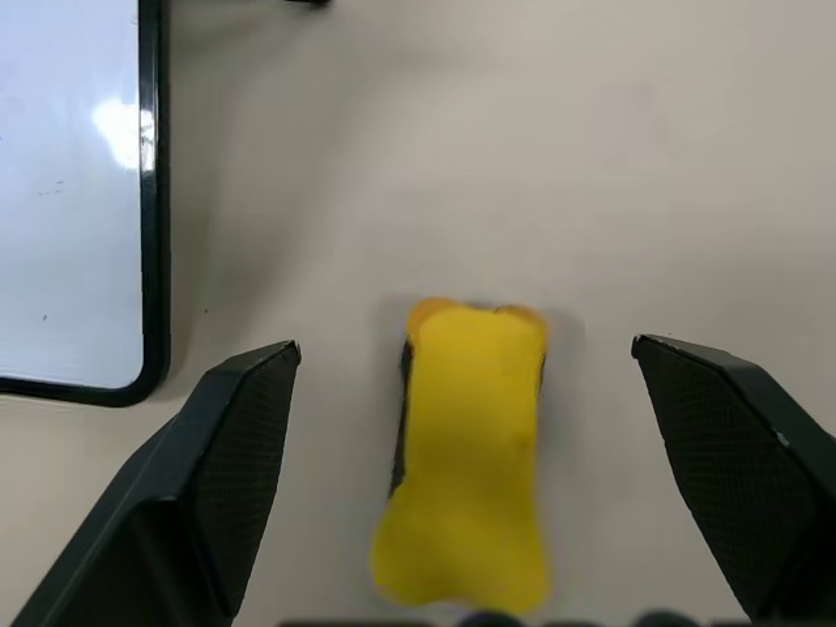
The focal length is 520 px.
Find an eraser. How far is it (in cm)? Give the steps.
Location: (464, 469)
Edges: (457, 601), (483, 309)
Apparent size = sqrt((483 - 457)**2 + (601 - 309)**2) = 293 px
Real size ~ 7.3 cm
Depth = focal length * real size / apparent size = 520 * 7.3 / 293 = 13.0 cm
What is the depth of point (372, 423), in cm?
14.5
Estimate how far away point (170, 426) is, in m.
0.07
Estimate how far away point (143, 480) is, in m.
0.06
